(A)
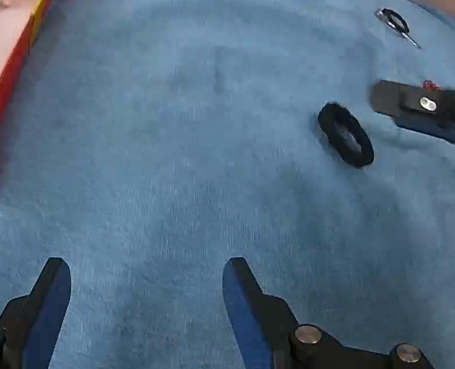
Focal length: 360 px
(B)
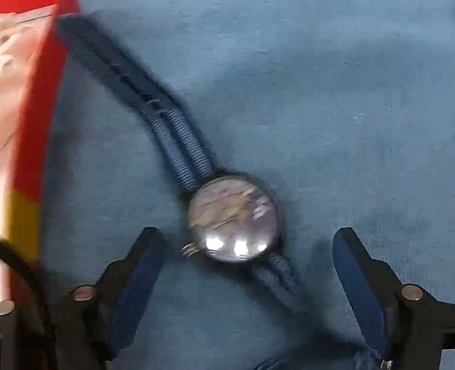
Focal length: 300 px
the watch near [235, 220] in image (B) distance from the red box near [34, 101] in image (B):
0.101 m
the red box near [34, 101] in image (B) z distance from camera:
0.108 m
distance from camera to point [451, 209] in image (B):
0.126 m
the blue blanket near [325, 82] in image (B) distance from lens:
0.142 m
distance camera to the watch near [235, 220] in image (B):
0.112 m
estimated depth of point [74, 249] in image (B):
0.113 m
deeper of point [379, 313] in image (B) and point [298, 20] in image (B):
point [298, 20] in image (B)
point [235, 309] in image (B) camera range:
0.110 m
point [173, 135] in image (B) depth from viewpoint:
0.127 m
